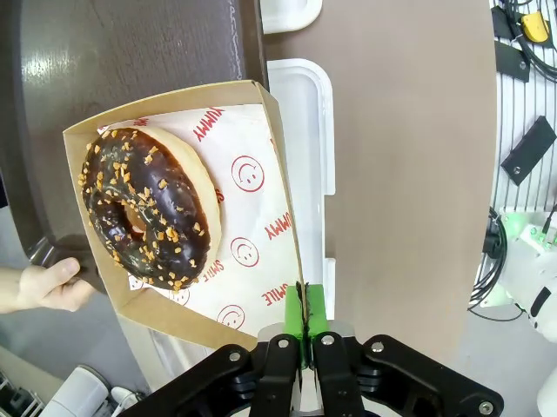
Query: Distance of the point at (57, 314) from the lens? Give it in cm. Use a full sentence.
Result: The z-distance from the camera to the point at (57, 314) is 211.9 centimeters.
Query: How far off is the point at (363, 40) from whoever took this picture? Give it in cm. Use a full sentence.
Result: In this image, the depth of the point at (363, 40) is roughly 36.1 centimeters.
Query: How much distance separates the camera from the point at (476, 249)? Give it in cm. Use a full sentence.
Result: Seen from the camera, the point at (476, 249) lies at a depth of 43.7 centimeters.
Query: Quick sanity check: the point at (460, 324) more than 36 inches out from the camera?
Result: No.
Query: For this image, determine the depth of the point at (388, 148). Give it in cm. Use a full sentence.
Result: The distance from the camera to the point at (388, 148) is 40.8 centimeters.
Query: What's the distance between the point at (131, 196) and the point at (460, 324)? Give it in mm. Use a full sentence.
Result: From the point at (131, 196) to the point at (460, 324) it is 585 millimeters.
